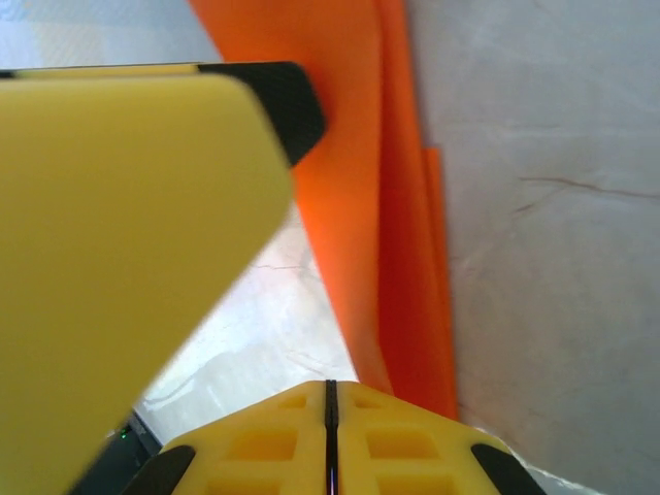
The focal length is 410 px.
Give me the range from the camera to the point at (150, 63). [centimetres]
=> 14.8 centimetres
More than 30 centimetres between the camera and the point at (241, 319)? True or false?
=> False
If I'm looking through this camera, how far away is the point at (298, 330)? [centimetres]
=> 12.7 centimetres
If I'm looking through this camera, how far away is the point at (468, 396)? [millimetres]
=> 84 millimetres
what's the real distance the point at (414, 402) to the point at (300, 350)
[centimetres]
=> 4.7 centimetres
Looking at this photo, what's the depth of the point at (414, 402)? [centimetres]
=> 9.1 centimetres
